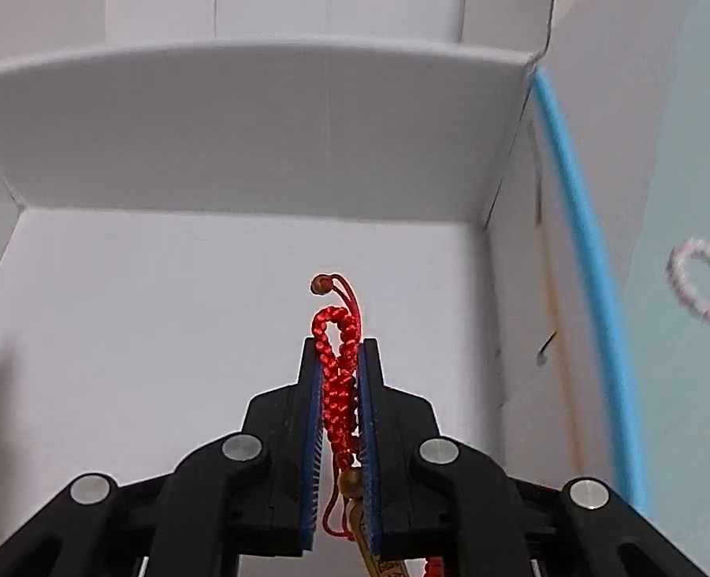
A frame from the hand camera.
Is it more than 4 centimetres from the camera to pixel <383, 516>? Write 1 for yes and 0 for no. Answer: 1
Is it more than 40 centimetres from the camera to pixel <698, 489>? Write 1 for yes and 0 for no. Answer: 0
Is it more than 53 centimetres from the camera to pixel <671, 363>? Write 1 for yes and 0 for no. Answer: 0
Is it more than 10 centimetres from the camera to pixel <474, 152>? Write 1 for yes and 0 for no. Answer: 1
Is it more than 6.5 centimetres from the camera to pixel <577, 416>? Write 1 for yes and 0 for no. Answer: 1
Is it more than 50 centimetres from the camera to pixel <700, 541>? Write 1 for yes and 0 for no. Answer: 0
